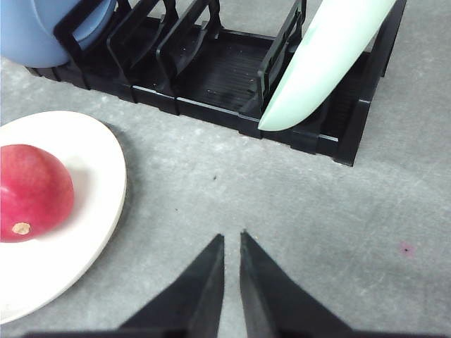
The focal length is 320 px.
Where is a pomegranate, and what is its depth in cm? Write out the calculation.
Pixel: (36, 189)
Edge pixels: (36, 148), (36, 235)
Apparent size = 235 - 148 = 87 px
Physical size ≈ 6.7 cm
Distance = focal length · physical size / apparent size = 320 · 6.7 / 87 = 24.6 cm
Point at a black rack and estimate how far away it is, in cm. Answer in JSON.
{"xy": [207, 72], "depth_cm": 34.3}
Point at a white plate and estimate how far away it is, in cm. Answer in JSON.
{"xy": [41, 267], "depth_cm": 26.5}
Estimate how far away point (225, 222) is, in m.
0.262
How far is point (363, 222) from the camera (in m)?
0.243
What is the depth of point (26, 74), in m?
0.404
